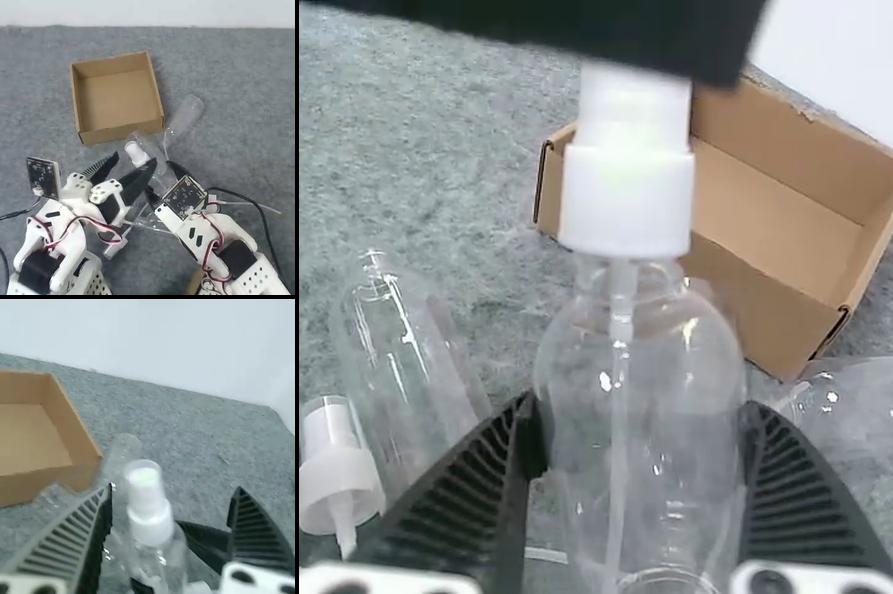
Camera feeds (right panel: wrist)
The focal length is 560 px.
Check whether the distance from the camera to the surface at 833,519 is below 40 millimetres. No.
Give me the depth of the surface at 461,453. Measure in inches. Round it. ~4 inches.
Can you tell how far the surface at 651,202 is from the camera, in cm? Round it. ~10 centimetres.
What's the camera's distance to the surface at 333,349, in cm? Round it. ~22 centimetres.
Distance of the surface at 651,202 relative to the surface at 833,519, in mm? ~60 millimetres.
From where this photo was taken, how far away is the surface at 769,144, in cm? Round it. ~34 centimetres.
